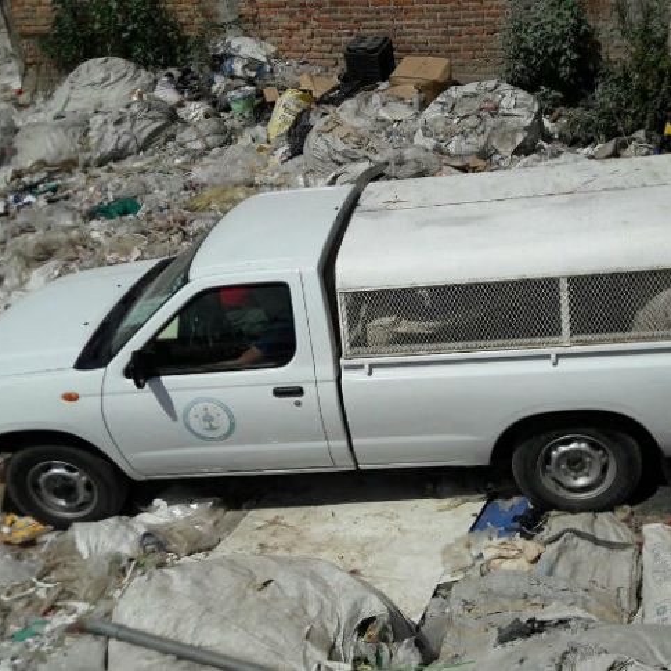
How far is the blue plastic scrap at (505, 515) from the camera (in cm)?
597.3
